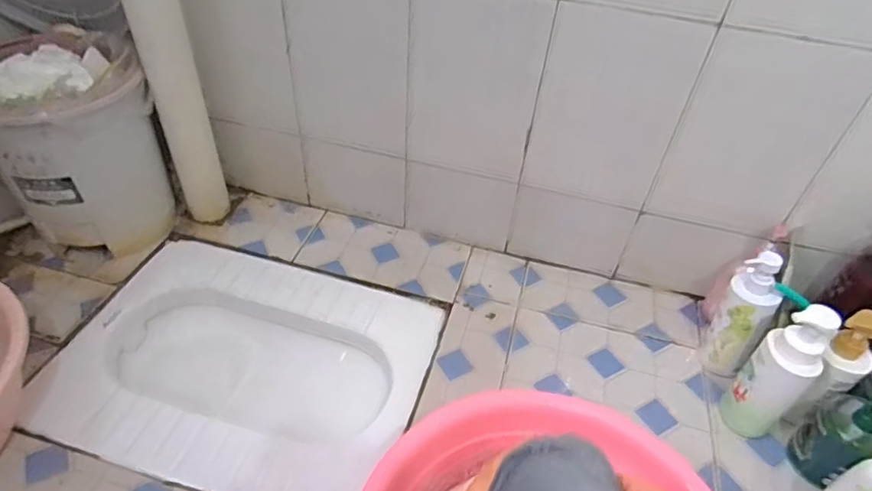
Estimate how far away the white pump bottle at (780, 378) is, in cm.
66.9
